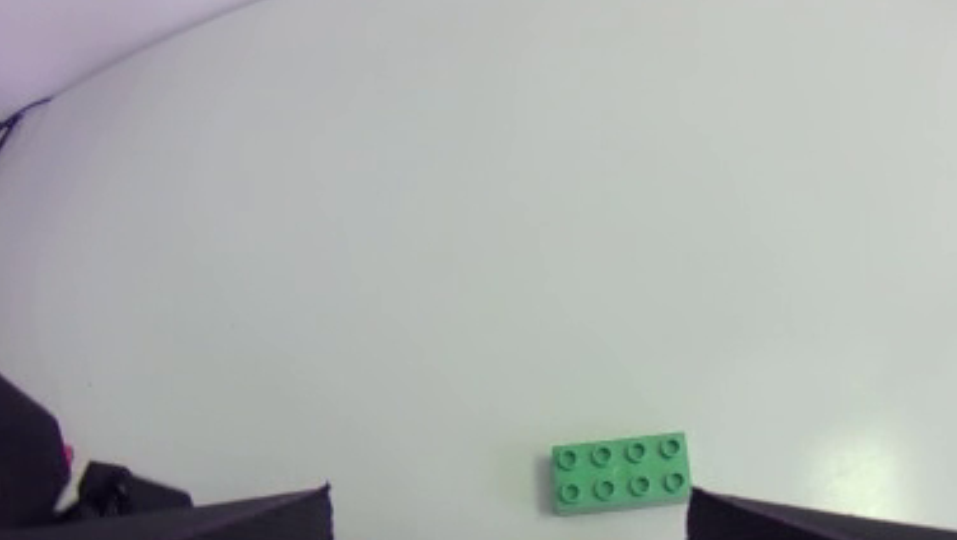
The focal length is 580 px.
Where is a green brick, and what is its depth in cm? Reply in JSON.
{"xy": [627, 472], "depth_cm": 25.9}
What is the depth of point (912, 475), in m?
0.246
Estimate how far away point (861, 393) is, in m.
0.269
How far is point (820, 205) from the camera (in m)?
0.315
